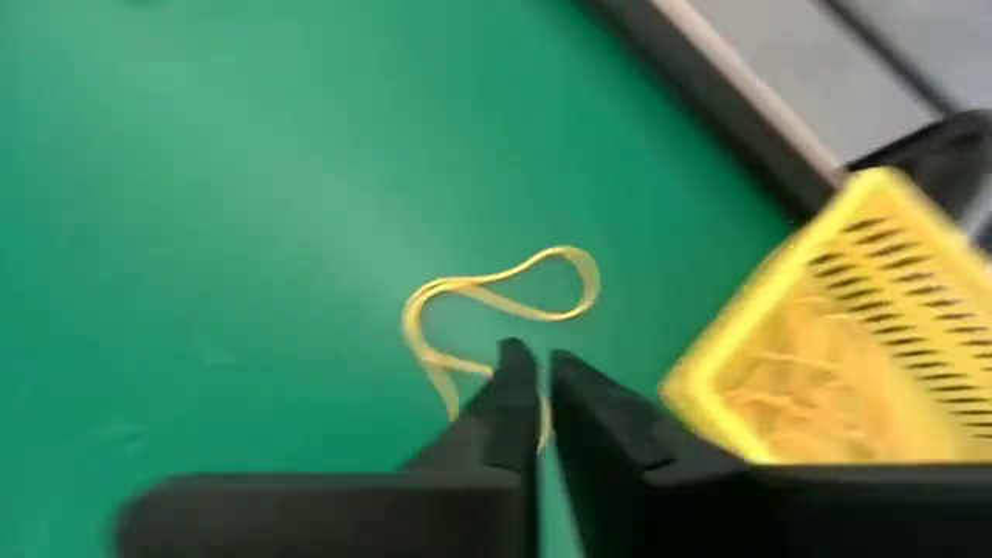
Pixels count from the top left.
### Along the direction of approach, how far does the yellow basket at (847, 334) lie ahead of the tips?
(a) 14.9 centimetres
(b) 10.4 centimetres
(b)

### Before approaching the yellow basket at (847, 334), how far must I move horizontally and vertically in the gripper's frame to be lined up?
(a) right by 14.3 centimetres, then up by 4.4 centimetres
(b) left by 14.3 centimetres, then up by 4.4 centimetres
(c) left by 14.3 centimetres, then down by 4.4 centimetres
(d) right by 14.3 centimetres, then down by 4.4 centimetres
(d)

